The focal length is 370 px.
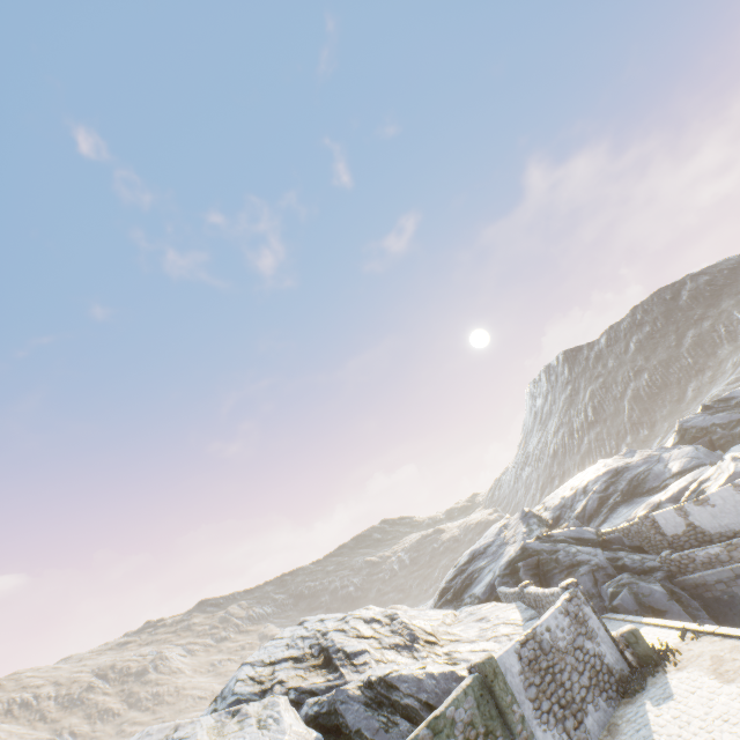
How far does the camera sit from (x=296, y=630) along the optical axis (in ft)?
70.2

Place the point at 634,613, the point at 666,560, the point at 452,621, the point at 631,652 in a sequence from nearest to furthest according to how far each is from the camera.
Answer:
1. the point at 631,652
2. the point at 634,613
3. the point at 666,560
4. the point at 452,621

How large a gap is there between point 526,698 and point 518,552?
15.7 meters

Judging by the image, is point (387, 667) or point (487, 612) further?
point (487, 612)

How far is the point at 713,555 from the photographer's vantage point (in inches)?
730

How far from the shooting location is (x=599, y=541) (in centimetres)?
2341

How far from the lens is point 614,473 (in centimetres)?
3350

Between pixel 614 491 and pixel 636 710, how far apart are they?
24.1 m

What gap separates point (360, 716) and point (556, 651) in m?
6.59

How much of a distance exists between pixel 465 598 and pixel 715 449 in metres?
27.8

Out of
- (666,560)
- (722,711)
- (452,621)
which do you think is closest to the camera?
(722,711)

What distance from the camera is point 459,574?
32406 mm

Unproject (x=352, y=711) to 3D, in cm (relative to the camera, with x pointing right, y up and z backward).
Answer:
(-55, -1050, -1137)

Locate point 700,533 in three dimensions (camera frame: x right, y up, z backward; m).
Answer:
(17.55, -8.70, -19.67)

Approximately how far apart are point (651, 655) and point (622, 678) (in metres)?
1.40

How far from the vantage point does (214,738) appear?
34.3 ft

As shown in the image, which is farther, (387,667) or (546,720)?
(387,667)

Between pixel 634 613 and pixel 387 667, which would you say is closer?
pixel 387 667

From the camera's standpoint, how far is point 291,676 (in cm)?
1538

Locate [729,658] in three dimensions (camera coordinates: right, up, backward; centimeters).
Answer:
(1092, -878, -1126)

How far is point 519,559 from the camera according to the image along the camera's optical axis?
24.8 m

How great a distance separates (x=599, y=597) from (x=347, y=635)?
13.9 m

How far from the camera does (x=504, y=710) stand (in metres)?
9.99
